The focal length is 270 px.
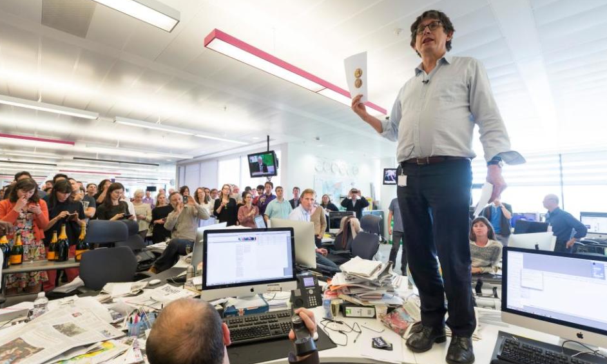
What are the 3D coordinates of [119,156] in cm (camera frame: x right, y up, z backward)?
(-788, 110, -1155)

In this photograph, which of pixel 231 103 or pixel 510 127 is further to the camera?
pixel 510 127

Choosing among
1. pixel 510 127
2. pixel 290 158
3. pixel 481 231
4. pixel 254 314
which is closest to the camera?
pixel 254 314

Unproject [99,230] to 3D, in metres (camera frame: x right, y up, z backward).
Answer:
(-2.36, -0.57, -3.12)

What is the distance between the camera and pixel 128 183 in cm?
2221

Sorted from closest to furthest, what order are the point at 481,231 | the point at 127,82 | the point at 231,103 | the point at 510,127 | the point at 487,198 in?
the point at 487,198 < the point at 481,231 < the point at 127,82 < the point at 231,103 < the point at 510,127

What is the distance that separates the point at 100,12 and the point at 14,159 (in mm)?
14722

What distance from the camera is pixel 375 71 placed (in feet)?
12.4

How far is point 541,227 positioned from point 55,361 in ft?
20.7

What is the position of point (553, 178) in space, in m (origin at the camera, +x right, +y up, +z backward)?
(7.69, 0.12, -8.38)

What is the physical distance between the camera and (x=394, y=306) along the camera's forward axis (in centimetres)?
153

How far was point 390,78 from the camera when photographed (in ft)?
13.1

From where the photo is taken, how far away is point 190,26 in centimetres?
280

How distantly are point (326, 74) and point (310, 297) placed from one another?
320cm

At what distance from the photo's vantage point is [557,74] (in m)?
3.71

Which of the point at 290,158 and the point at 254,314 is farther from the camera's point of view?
the point at 290,158

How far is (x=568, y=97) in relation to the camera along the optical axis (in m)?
4.46

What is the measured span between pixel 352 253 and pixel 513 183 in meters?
8.34

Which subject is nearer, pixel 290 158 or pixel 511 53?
pixel 511 53

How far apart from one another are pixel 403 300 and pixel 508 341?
513 millimetres

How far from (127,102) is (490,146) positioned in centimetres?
594

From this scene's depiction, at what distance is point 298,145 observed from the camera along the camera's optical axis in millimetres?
8706

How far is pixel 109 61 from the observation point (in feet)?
11.7
